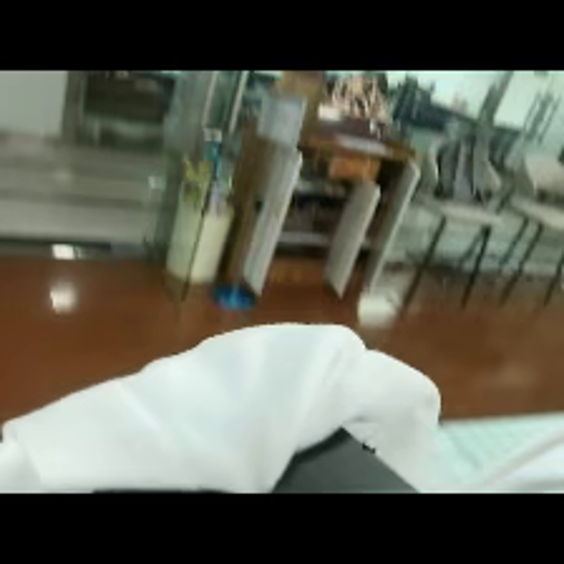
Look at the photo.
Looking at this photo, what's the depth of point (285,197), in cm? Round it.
about 262 cm
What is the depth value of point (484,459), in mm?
about 1126 mm
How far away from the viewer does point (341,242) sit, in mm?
about 3055 mm
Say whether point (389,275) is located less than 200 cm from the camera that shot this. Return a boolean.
false
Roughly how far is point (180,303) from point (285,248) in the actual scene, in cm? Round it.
about 66 cm
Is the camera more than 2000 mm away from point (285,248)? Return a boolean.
true
